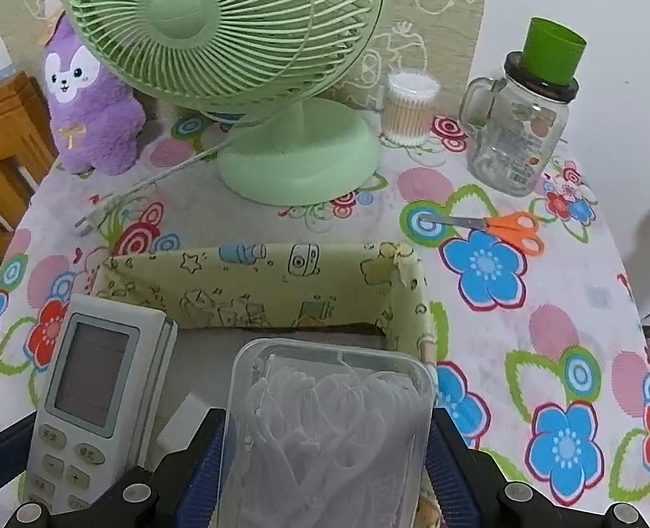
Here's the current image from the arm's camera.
- For this image, determine the depth of the point at (449,480).
- It's 8 centimetres away.
- The point at (394,376) is how far from the camera?
- That's 11 centimetres.
- camera to the point at (121,409) distance pls
- 11 centimetres.
- Along the viewing direction, how far away is the point at (362,396)?
- The point at (362,396) sits about 11 centimetres away.
